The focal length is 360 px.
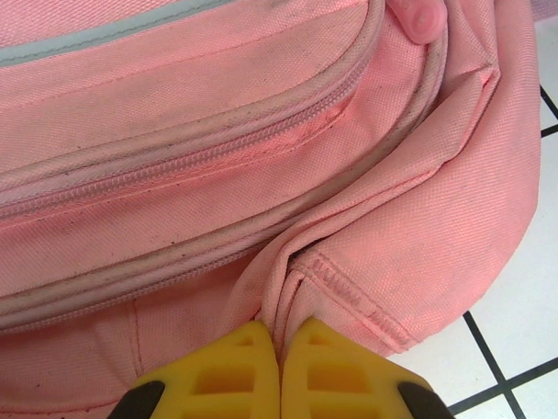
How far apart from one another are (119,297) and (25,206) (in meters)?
0.042

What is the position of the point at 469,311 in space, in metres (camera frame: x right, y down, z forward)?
(0.090, 0.048, 0.171)

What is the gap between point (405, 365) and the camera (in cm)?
16.3

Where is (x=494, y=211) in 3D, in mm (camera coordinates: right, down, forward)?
(66, 1, 112)

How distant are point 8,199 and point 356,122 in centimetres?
12.0

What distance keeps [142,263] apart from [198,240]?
0.020 metres

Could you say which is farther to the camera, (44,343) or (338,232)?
(44,343)

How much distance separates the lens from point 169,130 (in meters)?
0.119

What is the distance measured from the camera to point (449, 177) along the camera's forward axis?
0.109m

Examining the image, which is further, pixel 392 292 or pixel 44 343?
pixel 44 343

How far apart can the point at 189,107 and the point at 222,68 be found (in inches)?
0.75

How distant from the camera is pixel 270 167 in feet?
0.426

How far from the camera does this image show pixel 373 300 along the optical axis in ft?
0.322

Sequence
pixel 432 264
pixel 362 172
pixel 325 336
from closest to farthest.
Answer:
pixel 325 336 → pixel 432 264 → pixel 362 172

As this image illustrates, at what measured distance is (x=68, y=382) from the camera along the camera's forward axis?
0.128 meters

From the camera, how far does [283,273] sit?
0.099 m

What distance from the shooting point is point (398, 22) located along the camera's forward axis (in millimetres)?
135

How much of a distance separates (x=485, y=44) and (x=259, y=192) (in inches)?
3.75

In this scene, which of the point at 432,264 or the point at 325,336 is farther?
the point at 432,264

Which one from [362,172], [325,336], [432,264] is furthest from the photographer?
[362,172]

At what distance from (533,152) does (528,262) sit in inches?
3.09

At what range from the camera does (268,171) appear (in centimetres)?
13.0

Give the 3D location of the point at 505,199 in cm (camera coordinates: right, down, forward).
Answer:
(7.1, -0.3, 11.3)
